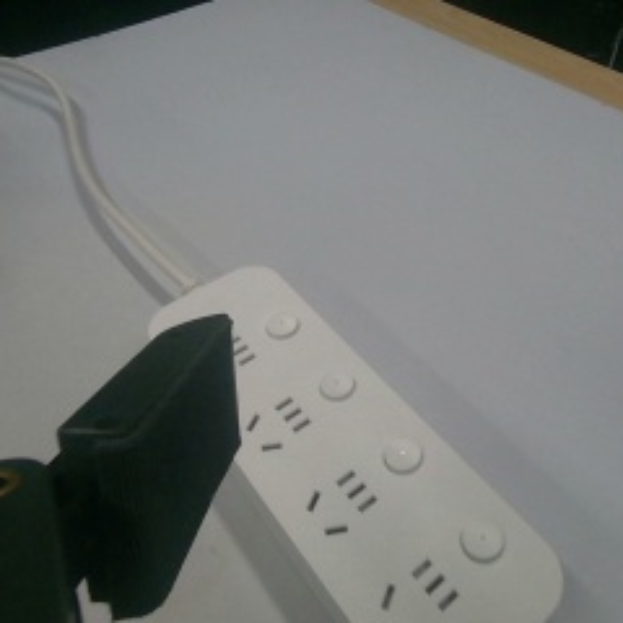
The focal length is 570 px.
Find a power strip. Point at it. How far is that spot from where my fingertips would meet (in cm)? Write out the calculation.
Where the fingertips would meet: at (422, 344), depth ≈ 11.2 cm
Power strip: at (411, 543), depth ≈ 19.3 cm
Forward = object depth − fingertip depth = 19.3 − 11.2 = 8.1 cm
Right of the fingertips ≈ 0.3 cm
Down from the fingertips ≈ 7.3 cm
Straight-line distance = √(forward² + right² + down²) = √(8.1² + 0.3² + 7.3²) = 10.9 cm
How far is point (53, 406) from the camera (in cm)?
26.4
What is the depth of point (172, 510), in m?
0.07
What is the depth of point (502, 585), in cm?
18.4
